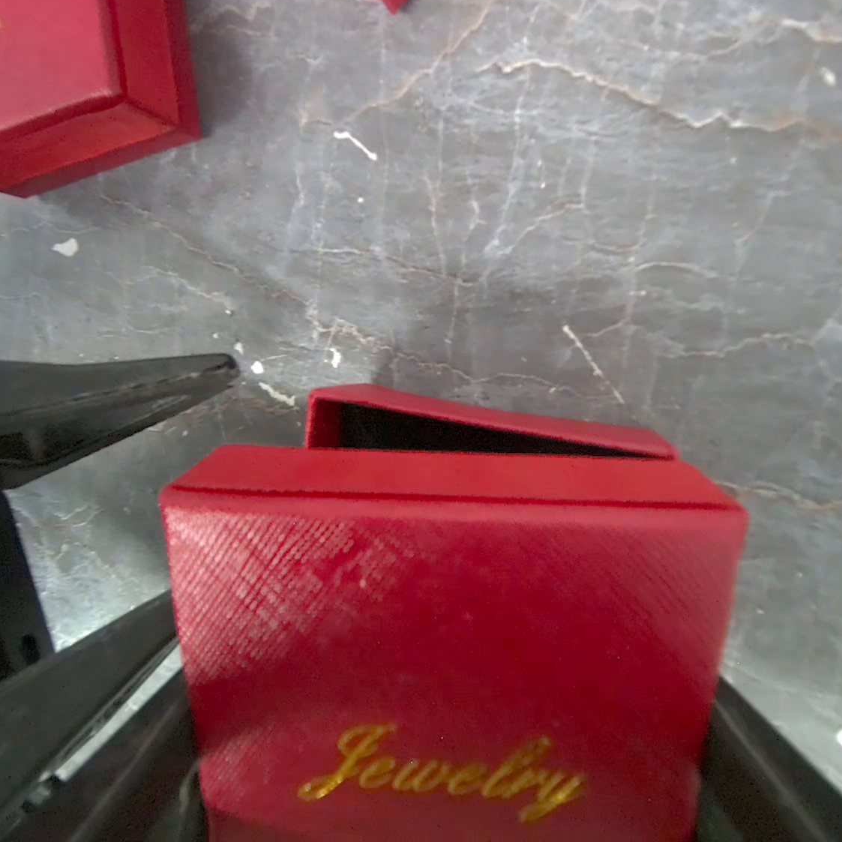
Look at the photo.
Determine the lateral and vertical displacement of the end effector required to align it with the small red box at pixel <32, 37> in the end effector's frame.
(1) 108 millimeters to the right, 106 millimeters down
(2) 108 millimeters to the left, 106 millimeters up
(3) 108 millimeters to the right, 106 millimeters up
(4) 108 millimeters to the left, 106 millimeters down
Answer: 2
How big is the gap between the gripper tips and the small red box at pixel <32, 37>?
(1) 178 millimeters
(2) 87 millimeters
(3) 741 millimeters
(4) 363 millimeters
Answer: 1
